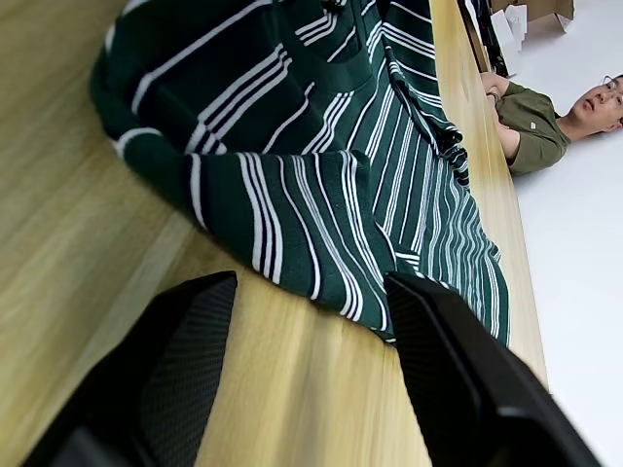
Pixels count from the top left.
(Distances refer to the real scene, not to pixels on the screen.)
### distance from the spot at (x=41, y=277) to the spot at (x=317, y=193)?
0.102 meters

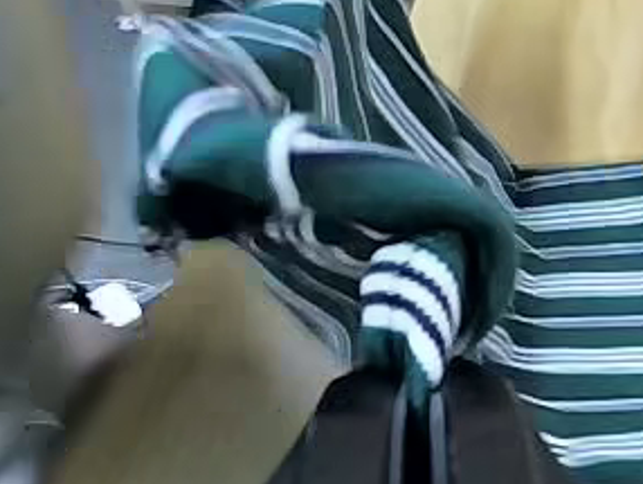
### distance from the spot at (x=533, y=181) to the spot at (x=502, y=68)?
0.094 meters

